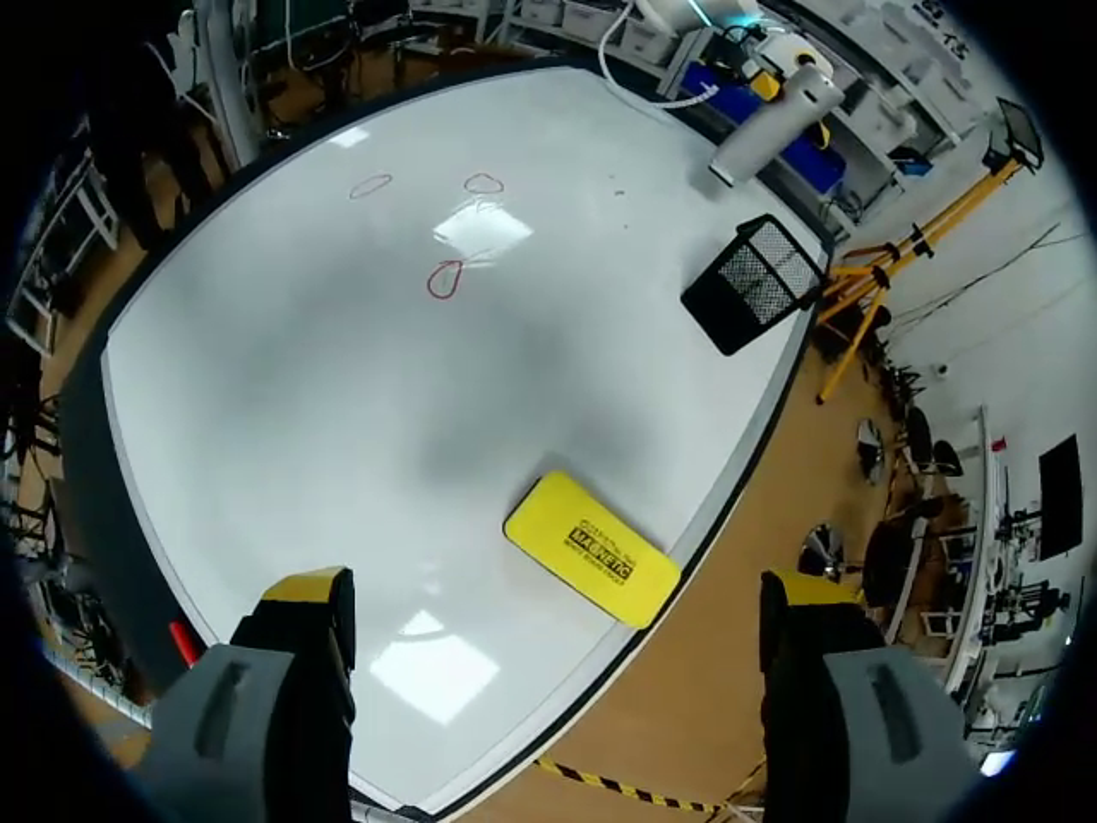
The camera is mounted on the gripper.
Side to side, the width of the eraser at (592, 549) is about 5.0cm.
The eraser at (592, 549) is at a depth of 19.8cm.
